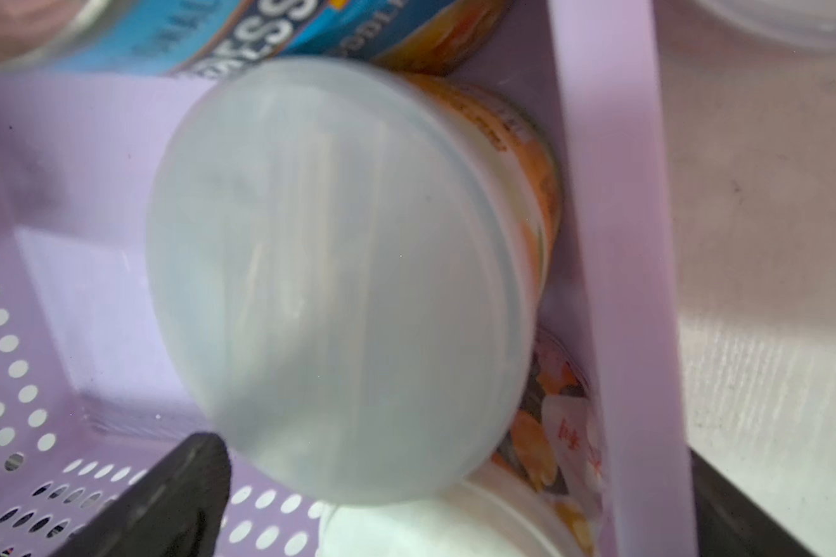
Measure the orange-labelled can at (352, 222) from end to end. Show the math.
Real size ≈ 7.8 cm
Edge pixels: (295, 490), (385, 71)
Size in pixels = √((385 - 295)² + (490 - 71)²) = 429 px
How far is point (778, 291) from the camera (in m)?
0.12
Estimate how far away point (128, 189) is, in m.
0.21
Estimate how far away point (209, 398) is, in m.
0.09
